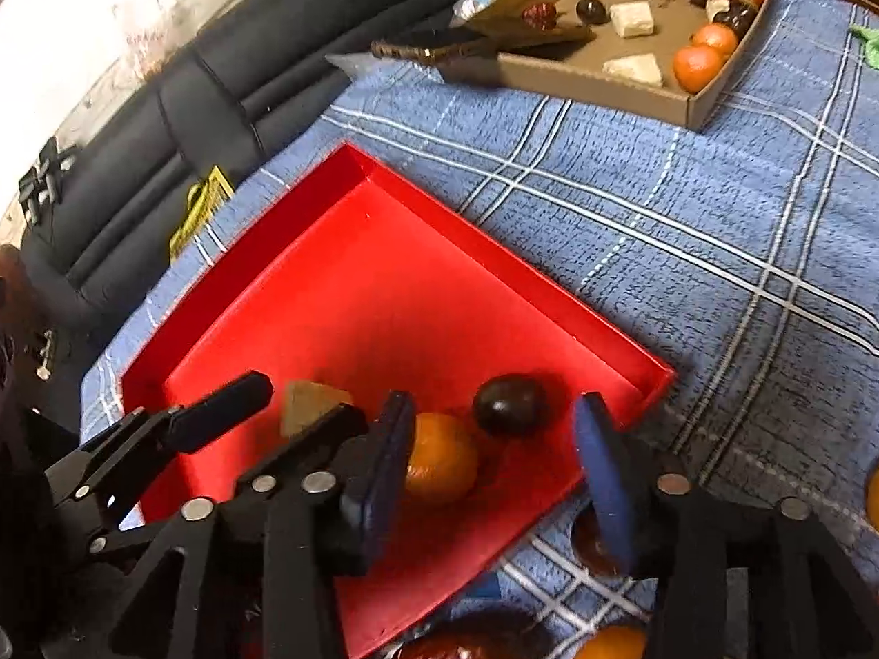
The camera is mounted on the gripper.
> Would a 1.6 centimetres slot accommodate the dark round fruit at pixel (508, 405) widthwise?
no
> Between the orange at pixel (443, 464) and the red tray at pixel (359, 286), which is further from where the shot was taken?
It's the red tray.
